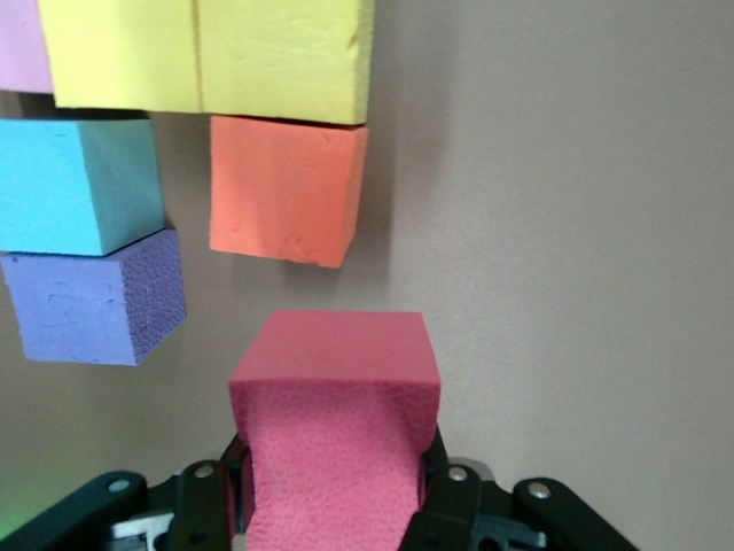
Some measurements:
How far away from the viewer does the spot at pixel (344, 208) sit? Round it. approximately 19 centimeters
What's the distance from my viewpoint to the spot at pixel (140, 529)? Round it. approximately 10 centimeters
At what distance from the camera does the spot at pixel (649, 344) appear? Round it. approximately 26 centimeters
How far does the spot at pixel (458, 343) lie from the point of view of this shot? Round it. approximately 27 centimeters
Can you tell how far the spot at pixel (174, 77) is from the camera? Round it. approximately 17 centimeters
